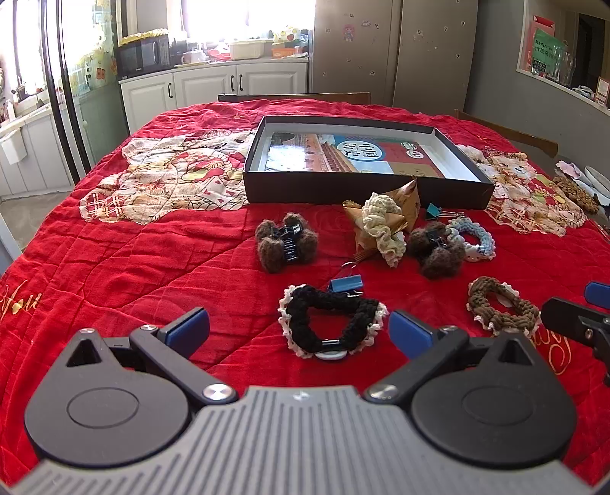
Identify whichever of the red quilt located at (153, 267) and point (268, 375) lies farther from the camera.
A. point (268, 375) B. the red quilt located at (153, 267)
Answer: B
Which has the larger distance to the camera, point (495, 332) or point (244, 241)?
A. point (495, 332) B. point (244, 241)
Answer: B
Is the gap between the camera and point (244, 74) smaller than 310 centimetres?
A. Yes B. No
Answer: A
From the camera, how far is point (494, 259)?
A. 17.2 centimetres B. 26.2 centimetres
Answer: B
